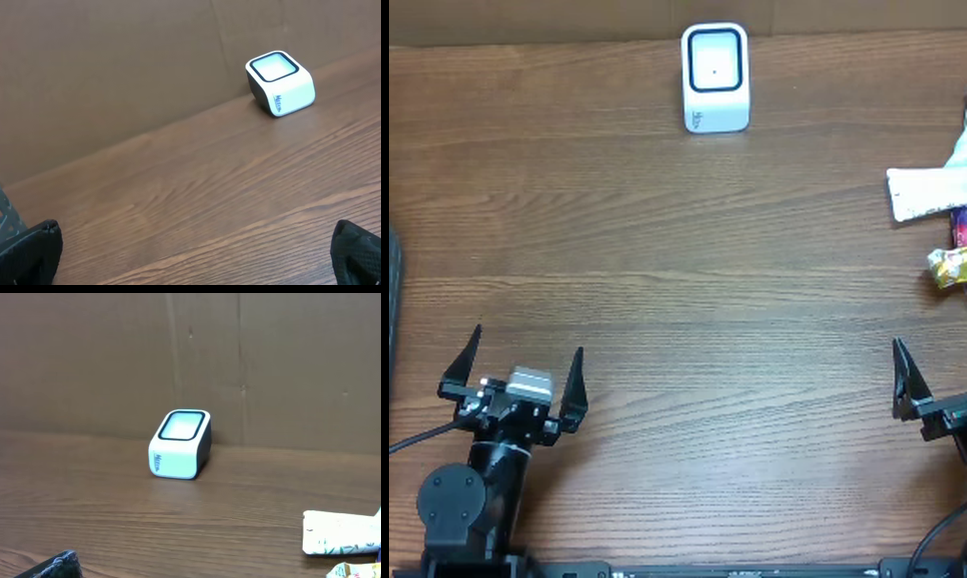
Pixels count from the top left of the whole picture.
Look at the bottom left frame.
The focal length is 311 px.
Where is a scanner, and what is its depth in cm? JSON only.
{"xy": [181, 443], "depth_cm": 52.5}
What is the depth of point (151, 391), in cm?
68.1
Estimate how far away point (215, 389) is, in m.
0.633
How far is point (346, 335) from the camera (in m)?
0.522
